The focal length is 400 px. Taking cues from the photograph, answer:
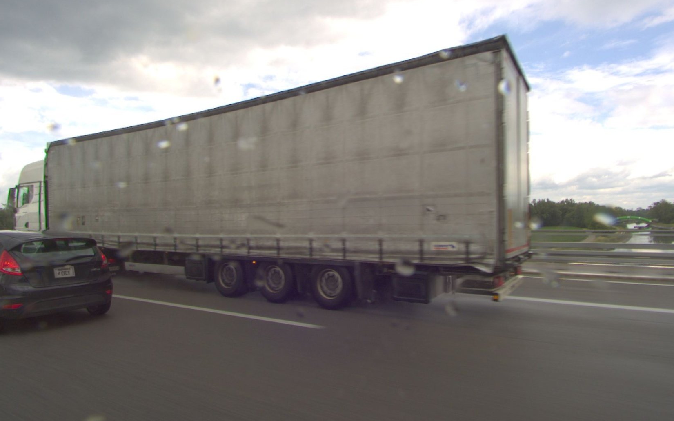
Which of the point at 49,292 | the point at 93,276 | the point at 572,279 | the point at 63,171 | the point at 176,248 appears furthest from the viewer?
the point at 63,171

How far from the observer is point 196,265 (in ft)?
32.8

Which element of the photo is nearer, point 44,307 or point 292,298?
point 44,307

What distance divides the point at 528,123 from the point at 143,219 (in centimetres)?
889

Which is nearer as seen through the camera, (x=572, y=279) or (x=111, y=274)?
(x=111, y=274)

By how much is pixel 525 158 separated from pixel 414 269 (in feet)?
7.45

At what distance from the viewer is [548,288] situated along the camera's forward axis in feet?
17.2

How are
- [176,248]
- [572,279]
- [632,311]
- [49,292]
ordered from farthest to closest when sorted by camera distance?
[572,279] > [176,248] > [632,311] > [49,292]

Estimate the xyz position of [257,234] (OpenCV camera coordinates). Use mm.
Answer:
(-1569, 458, 7973)

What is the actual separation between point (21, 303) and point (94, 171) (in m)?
7.25

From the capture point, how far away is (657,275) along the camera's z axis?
1047cm

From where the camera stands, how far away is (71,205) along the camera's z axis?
12.0 meters

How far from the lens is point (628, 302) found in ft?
24.8

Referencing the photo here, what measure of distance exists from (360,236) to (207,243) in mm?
3842

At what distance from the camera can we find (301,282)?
742 cm

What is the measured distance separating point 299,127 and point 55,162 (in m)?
9.90

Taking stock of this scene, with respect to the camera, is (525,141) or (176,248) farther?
(176,248)

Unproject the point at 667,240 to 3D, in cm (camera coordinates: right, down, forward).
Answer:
(982, 85, 1172)

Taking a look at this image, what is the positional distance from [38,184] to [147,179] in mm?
6427

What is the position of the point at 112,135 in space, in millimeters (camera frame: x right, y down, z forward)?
(-6032, -1927, 10932)

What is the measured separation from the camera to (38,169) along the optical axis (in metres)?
13.5

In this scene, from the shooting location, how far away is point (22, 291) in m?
4.84

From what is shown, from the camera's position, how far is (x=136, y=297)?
569 centimetres
